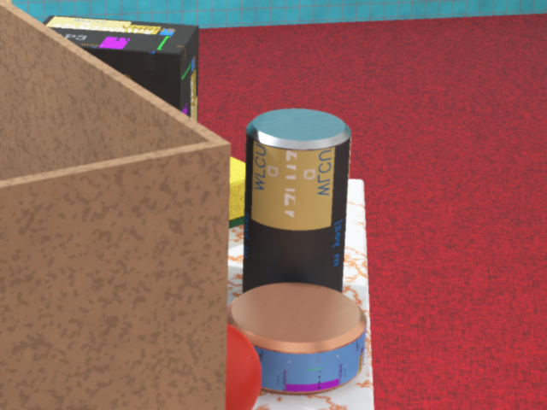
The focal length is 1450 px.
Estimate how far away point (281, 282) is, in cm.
91.8
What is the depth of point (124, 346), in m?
0.612
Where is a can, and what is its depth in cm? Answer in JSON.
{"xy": [296, 199], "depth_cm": 89.4}
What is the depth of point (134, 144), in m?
0.670
